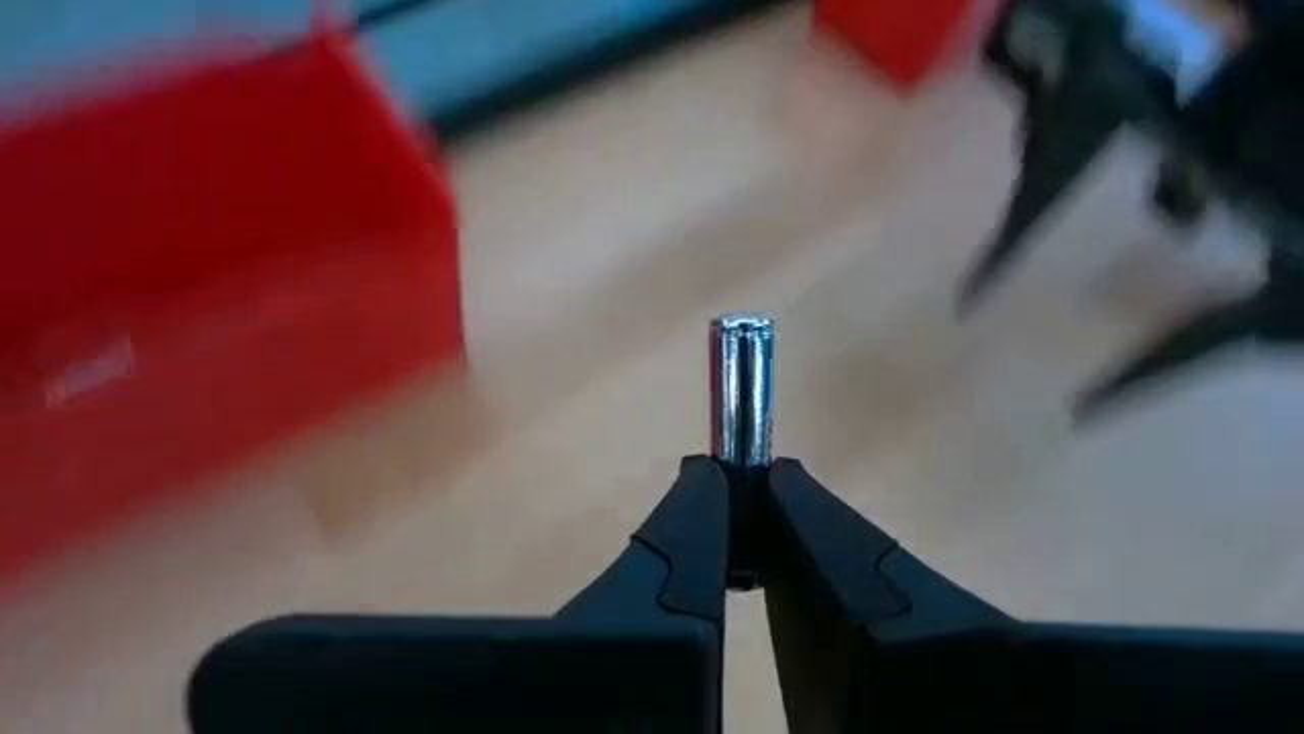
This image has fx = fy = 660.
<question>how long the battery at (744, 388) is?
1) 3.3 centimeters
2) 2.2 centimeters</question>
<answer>2) 2.2 centimeters</answer>
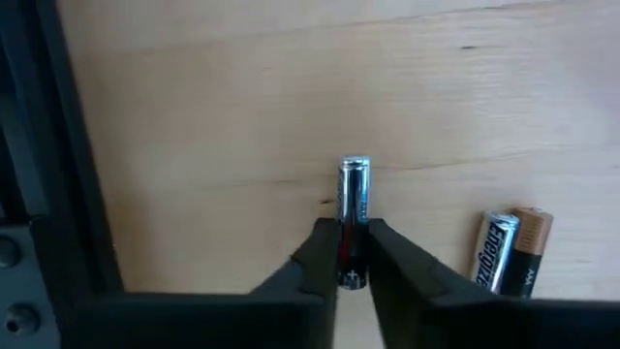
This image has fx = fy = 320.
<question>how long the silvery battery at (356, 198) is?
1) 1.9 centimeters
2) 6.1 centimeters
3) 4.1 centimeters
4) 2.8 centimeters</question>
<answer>3) 4.1 centimeters</answer>
